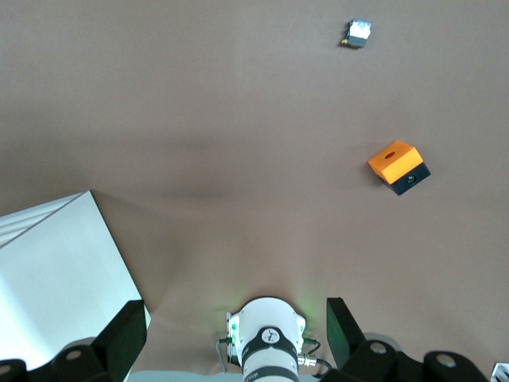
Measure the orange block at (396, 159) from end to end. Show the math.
Actual size ≈ 7.8 cm
Endpoints: (377, 173), (414, 147)
Apparent size = √((414 − 377)² + (173 − 147)²) = 45 px
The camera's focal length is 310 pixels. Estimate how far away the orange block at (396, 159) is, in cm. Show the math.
Depth = focal length × actual size ÷ apparent size = 310 × 7.8 ÷ 45 = 53.7 cm
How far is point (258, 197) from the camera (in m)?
0.66
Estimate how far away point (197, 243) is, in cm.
69.6
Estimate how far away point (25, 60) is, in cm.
56.3
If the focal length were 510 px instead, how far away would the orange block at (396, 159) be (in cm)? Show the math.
Depth = focal length × actual size ÷ apparent size = 510 × 7.8 ÷ 45 = 88.4 cm
